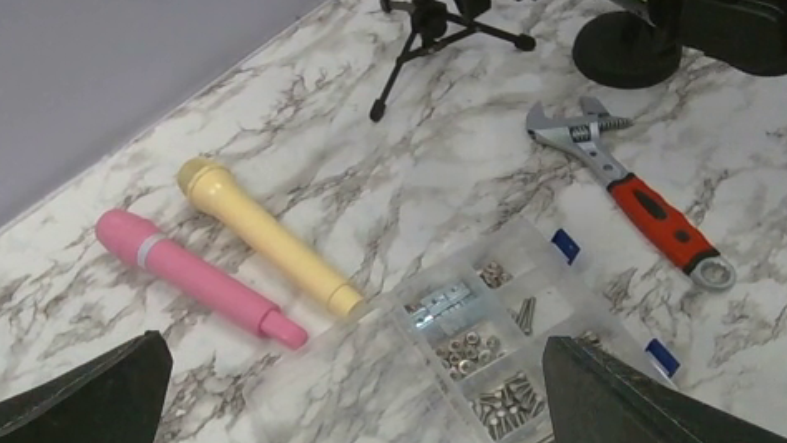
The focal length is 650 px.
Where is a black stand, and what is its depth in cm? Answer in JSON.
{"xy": [618, 50], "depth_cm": 67.2}
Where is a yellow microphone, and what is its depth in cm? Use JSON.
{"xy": [208, 183], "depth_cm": 60.2}
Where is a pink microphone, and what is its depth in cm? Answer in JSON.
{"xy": [127, 236], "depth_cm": 58.3}
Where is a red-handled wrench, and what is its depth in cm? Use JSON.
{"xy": [576, 136], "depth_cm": 61.8}
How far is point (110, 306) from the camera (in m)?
0.595
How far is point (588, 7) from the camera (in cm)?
73.7
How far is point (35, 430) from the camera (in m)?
0.093
